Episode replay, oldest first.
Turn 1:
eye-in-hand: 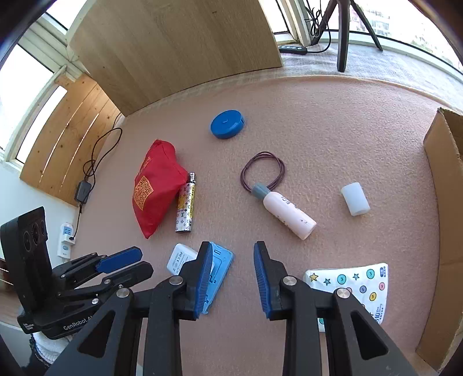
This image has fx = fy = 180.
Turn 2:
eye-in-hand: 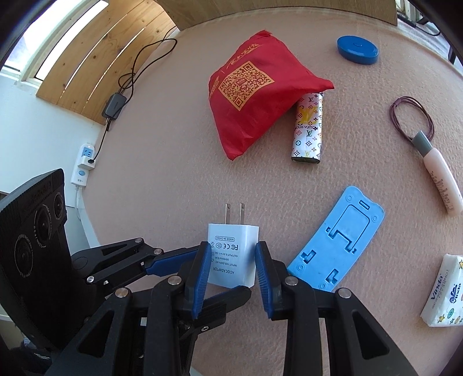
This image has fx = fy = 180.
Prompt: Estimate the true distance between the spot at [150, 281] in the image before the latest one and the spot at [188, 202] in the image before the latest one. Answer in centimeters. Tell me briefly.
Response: Roughly 13.0 centimetres.

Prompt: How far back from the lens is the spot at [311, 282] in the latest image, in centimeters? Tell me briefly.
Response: Around 10.5 centimetres.

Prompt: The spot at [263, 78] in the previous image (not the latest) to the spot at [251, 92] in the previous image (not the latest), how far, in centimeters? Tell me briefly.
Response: Around 4.9 centimetres, point to point.

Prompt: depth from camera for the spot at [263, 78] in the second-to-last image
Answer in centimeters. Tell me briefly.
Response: Roughly 26.9 centimetres from the viewpoint.

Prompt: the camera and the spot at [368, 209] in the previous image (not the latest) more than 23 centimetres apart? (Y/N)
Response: N

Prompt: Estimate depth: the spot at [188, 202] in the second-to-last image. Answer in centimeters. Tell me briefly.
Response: Roughly 22.0 centimetres.

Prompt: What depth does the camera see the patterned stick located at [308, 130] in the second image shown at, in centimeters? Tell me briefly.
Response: Its depth is about 12.0 centimetres.

